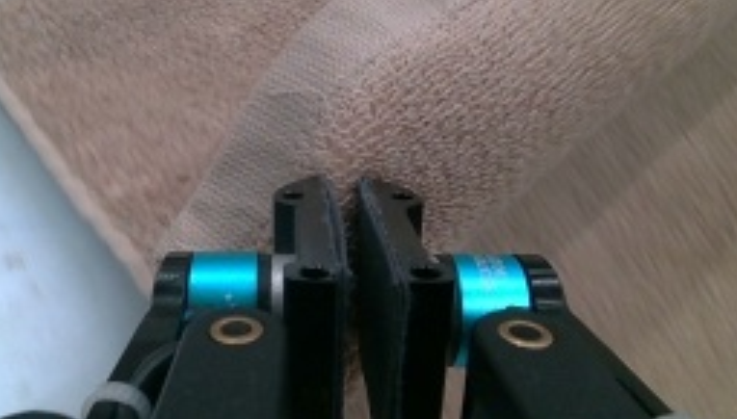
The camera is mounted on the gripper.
What's the spatial distance between the towel at x=562, y=41 and the spot at x=356, y=125? Looks like 64 mm.
What's the spatial distance between the spot at x=252, y=353 and the spot at x=391, y=203? Looks like 43 mm.
What's the spatial distance between the spot at x=82, y=290 and the spot at x=582, y=301? Looks like 134 mm.
What's the spatial distance between the spot at x=41, y=348 and the spot at x=41, y=131? Looks like 58 mm.
Say the depth of the spot at x=82, y=290. Maybe 155 mm.
How far away does the towel at x=562, y=41 sit from the point where this was shot? Looks like 156 mm.
Estimate the distance from the camera to the spot at x=41, y=348. Close to 145 mm.
